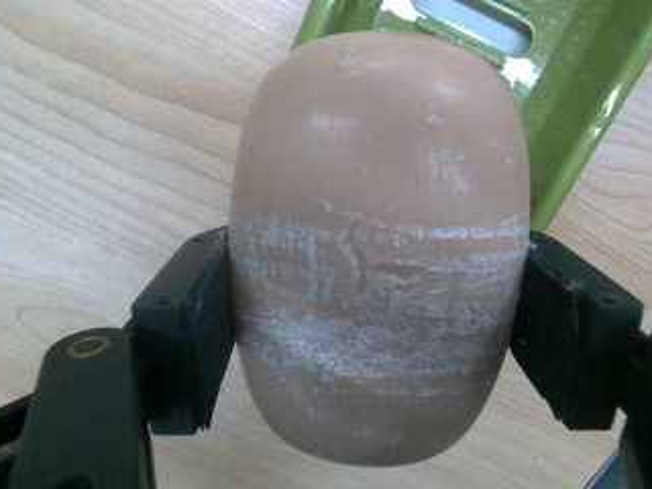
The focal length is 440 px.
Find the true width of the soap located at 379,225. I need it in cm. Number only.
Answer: 5
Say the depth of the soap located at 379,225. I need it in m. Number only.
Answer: 0.07
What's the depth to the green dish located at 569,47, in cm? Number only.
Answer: 15
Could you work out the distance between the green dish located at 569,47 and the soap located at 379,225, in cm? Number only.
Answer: 12
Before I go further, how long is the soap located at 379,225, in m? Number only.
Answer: 0.07
